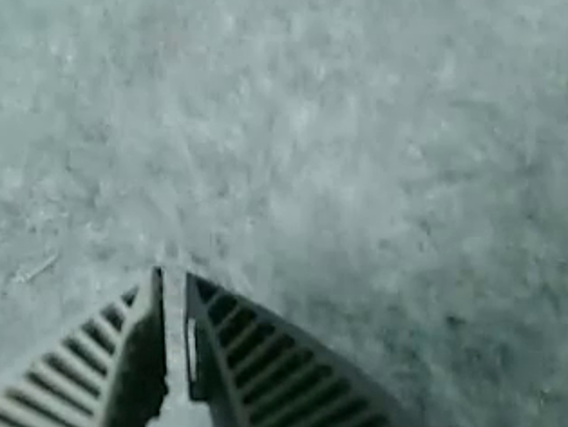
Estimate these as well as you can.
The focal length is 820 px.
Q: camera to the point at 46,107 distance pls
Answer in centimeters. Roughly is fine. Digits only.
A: 16
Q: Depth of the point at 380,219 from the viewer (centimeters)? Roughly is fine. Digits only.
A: 16
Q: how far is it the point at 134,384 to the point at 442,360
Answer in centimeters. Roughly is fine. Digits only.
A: 6
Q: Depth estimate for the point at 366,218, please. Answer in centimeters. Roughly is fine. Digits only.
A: 16
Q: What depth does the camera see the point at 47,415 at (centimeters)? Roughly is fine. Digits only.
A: 9
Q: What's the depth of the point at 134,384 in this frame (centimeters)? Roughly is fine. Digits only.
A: 11
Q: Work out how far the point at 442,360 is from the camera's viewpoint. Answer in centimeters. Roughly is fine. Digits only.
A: 15
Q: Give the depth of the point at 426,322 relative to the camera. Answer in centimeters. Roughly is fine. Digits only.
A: 15
